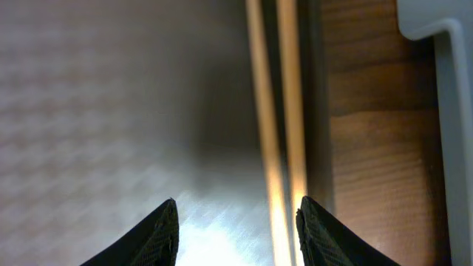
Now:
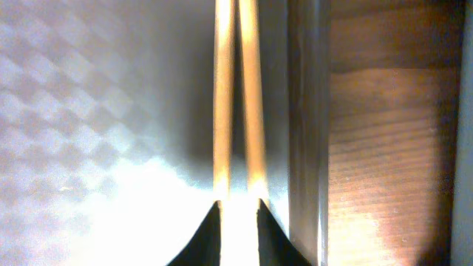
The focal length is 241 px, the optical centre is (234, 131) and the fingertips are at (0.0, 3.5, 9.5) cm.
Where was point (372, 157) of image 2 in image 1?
[372, 186]
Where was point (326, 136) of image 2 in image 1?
[331, 169]
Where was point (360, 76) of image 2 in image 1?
[355, 118]
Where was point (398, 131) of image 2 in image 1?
[391, 163]
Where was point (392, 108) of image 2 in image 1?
[384, 143]
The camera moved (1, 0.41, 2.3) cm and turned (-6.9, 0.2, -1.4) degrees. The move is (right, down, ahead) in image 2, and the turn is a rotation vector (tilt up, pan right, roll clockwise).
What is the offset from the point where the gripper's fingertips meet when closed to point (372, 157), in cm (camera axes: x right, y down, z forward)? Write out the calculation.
In image 1: (372, 186)
Lens distortion: small
Without the rotation = (372, 186) rotated by (6.9, -0.2, 1.4) degrees = (367, 159)
Parallax in x = 367 - 372 = -5 px, too small to triangulate
Depth ≈ 12.5 cm
Right of the camera ≈ 7.3 cm
Down from the camera ≈ 1.4 cm
From the fingertips = (right, down, depth) - fingertips = (7.3, 1.4, 12.5) - (0.0, 3.5, 9.5) = (7.3, -2.1, 3.0) cm
Would the fingertips close on that exact spot? no
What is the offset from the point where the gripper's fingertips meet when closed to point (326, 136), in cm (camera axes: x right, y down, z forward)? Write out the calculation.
In image 1: (331, 169)
Lens distortion: small
Without the rotation = (331, 169) rotated by (6.9, -0.2, 1.4) degrees = (328, 142)
Parallax in y = 142 - 136 = 6 px, too small to triangulate
Depth ≈ 12.1 cm
Right of the camera = (x - centre x) · depth / focal length = (326 - 234) · 12.1 / 241 = 4.6 cm
Down from the camera = (y - centre y) · depth / focal length = (136 - 131) · 12.1 / 241 = 0.3 cm
From the fingertips = (right, down, depth) - fingertips = (4.6, 0.3, 12.1) - (0.0, 3.5, 9.5) = (4.6, -3.2, 2.6) cm
Would the fingertips close on that exact spot? no
